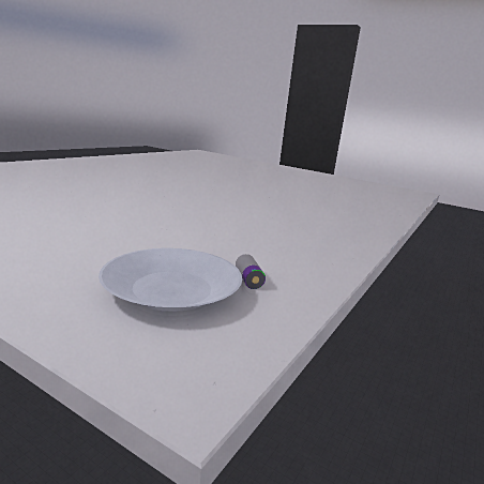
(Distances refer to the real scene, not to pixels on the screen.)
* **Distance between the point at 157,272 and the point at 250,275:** 11.3 cm
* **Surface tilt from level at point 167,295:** 0 deg
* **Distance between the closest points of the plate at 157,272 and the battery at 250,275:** 0.8 cm
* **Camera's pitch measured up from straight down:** 71 deg
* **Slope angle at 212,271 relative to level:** 30 deg
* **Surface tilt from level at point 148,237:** 0 deg
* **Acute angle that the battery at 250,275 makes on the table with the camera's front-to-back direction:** 16 deg
